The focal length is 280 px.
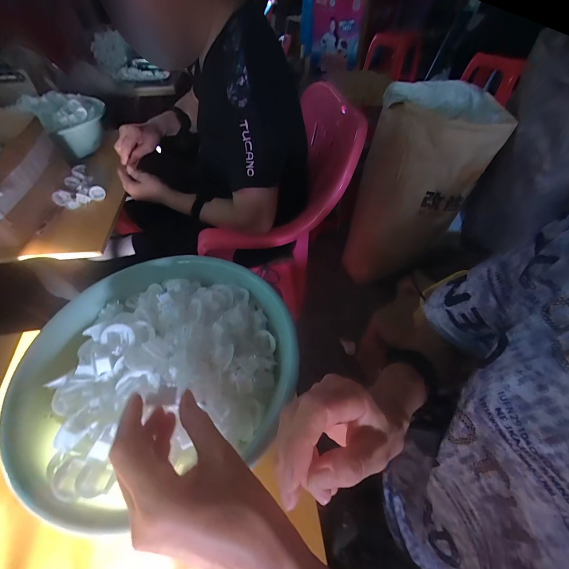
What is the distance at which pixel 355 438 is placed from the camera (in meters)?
0.19

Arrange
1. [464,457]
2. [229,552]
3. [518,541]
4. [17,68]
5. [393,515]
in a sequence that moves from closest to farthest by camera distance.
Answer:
[229,552], [518,541], [464,457], [393,515], [17,68]

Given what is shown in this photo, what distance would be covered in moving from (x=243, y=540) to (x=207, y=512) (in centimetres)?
2.8

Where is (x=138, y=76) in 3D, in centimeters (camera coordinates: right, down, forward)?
(-62.8, -89.4, 118.8)

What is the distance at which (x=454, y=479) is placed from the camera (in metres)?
0.27

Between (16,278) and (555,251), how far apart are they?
1.27m

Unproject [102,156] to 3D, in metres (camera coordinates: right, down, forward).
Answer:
(-0.577, -0.406, 0.875)

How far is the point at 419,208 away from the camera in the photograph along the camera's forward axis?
867 mm

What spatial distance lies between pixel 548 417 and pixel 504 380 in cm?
3.2

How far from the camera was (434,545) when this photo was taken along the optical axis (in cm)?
28.5

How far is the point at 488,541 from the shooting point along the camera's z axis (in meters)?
0.23

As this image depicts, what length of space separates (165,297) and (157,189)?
390 millimetres

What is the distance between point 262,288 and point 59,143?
67.6 cm

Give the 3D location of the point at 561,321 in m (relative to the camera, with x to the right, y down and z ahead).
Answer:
(0.199, 0.027, 0.199)

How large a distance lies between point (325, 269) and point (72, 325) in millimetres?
967

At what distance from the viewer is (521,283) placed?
9.23 inches

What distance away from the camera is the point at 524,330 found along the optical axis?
219mm

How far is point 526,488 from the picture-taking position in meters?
0.20

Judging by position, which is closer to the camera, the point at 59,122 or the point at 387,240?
the point at 59,122

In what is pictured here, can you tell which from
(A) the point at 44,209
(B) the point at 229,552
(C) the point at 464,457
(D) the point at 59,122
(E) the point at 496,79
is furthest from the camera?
(E) the point at 496,79

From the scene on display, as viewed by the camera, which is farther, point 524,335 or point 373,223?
point 373,223

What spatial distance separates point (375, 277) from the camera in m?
1.16

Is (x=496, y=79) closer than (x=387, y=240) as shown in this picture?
No
